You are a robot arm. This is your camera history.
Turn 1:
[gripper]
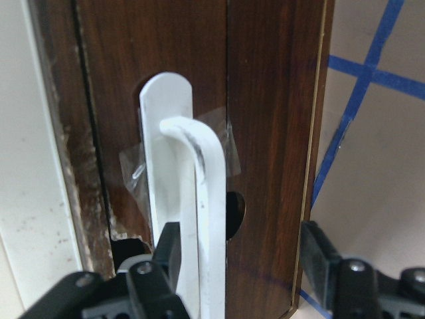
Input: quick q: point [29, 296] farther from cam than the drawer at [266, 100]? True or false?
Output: False.
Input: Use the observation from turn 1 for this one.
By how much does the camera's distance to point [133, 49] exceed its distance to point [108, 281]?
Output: 2.5 centimetres.
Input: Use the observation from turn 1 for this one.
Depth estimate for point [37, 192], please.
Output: 12.5 centimetres.
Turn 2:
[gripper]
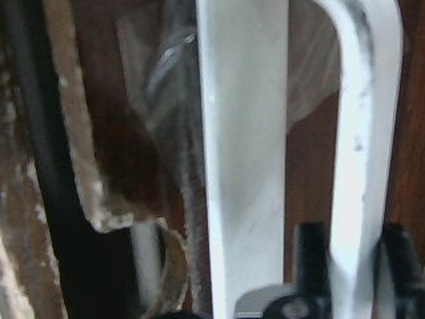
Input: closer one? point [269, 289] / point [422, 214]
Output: Point [269, 289].
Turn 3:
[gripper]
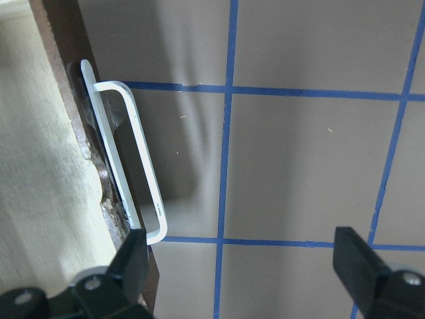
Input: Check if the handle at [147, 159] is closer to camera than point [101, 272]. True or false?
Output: False.
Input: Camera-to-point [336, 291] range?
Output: 52.3 centimetres.
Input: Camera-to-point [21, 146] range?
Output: 32.3 centimetres.
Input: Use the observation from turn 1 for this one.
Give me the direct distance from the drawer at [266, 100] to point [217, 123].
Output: 4.6 centimetres.
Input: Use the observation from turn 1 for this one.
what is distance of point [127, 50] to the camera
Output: 13.0 centimetres.
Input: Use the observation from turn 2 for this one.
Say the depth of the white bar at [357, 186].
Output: 12.3 centimetres.
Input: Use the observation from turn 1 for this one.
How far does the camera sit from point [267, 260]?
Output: 26.8 centimetres.
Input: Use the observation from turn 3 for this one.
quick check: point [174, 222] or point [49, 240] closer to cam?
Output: Point [49, 240].
